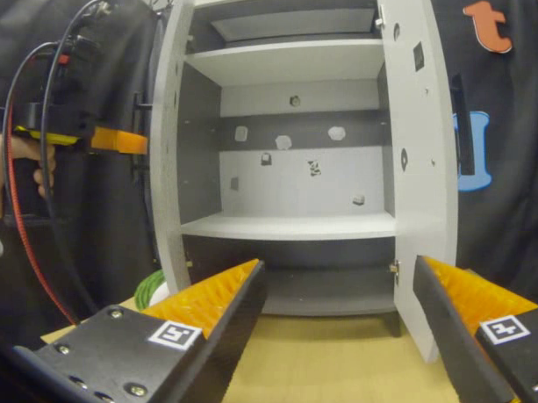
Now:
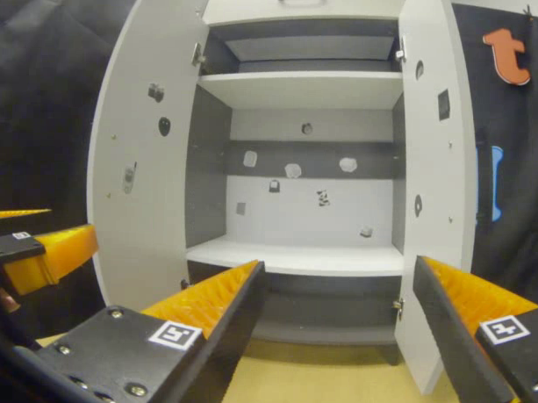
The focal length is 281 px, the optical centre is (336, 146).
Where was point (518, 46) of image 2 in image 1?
[498, 17]
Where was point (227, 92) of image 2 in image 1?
[215, 69]
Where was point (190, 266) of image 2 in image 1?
[185, 241]
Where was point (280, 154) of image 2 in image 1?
[270, 128]
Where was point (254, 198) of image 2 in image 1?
[247, 172]
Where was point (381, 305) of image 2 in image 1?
[378, 273]
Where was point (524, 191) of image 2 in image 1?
[512, 157]
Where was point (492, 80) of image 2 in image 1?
[474, 49]
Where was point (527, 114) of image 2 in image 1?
[511, 81]
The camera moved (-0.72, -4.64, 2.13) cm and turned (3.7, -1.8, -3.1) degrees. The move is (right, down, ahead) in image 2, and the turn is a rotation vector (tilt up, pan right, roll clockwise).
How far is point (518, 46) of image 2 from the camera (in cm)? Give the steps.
Same point in image 1: (498, 17)
Lens distortion: too large to triangulate
Depth by eye ≈ 87.9 cm
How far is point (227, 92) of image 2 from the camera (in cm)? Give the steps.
Same point in image 1: (215, 69)
Lens distortion: too large to triangulate
Depth by eye ≈ 69.5 cm
